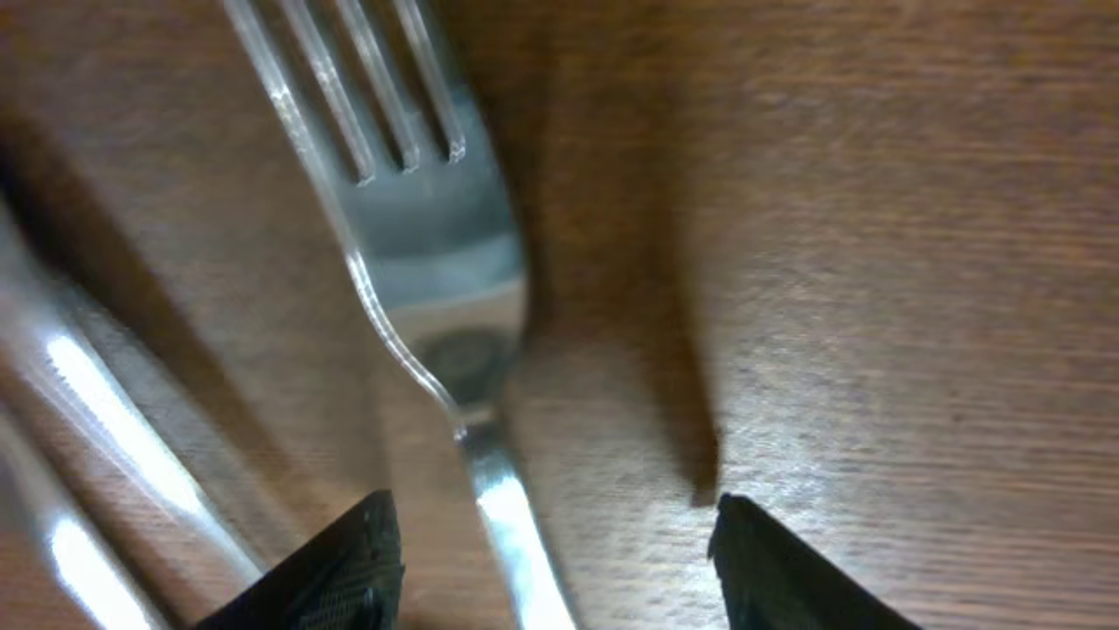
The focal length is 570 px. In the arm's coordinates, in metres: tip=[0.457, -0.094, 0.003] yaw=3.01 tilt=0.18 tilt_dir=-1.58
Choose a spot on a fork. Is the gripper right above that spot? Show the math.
Fork: pixel (417, 207)
Where the gripper would land: (554, 492)
Offset right in the image ≈ -0.021 m
Offset up in the image ≈ 0.051 m
Image right, in the arm's axes = (cos(yaw), sin(yaw)) = (cos(3.01), sin(3.01)) = (-0.991, 0.131)
Image up, in the arm's axes = (-sin(yaw), cos(yaw)) = (-0.131, -0.991)
Move = offset right × image right + offset up × image up = -0.021 × (-0.991, 0.131) + 0.051 × (-0.131, -0.991) = (0.014, -0.053) m
New position = tip + move = (0.457, -0.094) + (0.014, -0.053) = (0.471, -0.147) m
Length of the move = √(0.014² + (-0.053)²) = 0.055 m
Lined up (within 0.02 m)? 0.055 ≥ 0.02, so no
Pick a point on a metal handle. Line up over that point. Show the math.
Metal handle: pixel (534, 566)
Where the gripper would land: (554, 492)
Offset right in the image ≈ -0.004 m
Offset up in the image ≈ -0.018 m
Image right, in the arm's axes = (cos(yaw), sin(yaw)) = (cos(3.01), sin(3.01)) = (-0.991, 0.131)
Image up, in the arm's axes = (-sin(yaw), cos(yaw)) = (-0.131, -0.991)
Move = offset right × image right + offset up × image up = -0.004 × (-0.991, 0.131) + (-0.018) × (-0.131, -0.991) = (0.006, 0.017) m
New position = tip + move = (0.457, -0.094) + (0.006, 0.017) = (0.463, -0.077) m
Length of the move = √(0.006² + 0.017²) = 0.018 m
Lined up before moving (within 0.02 m)? 0.018 < 0.02, so yes
